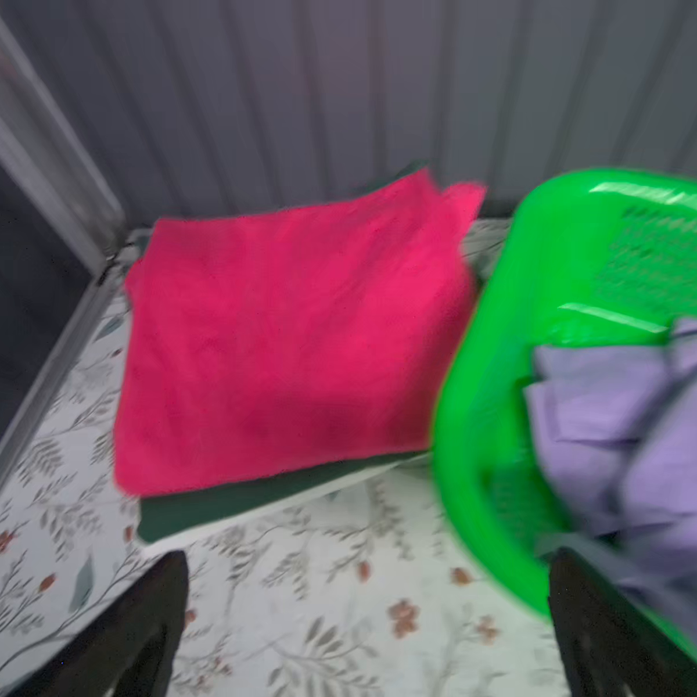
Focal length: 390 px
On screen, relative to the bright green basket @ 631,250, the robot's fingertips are lower.
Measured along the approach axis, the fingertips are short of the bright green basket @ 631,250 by 0.22 metres.
